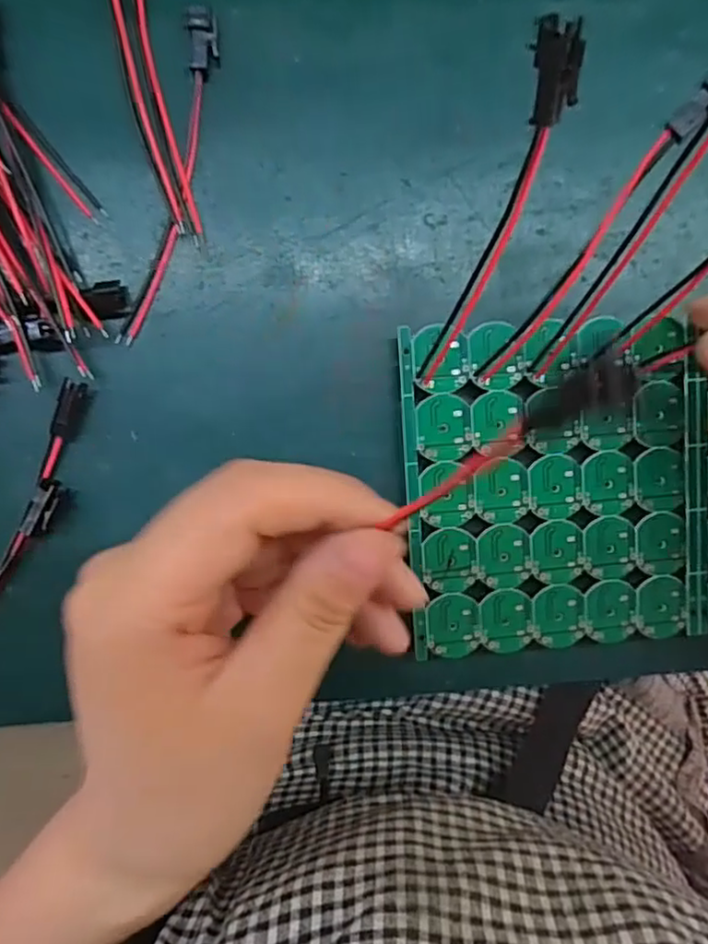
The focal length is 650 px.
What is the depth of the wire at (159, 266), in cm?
20.2
